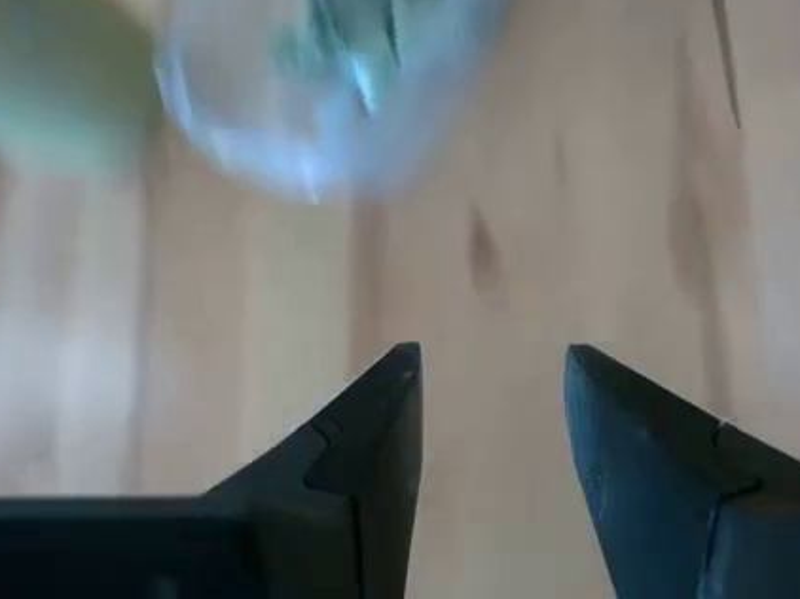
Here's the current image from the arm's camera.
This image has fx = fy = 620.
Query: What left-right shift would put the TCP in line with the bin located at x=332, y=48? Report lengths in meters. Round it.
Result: left 0.05 m
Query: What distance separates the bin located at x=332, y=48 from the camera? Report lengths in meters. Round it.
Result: 0.21 m
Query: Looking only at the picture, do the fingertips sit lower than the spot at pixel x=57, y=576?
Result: no
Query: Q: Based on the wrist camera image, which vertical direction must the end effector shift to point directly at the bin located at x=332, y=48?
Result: up
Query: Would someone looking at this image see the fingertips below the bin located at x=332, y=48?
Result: yes
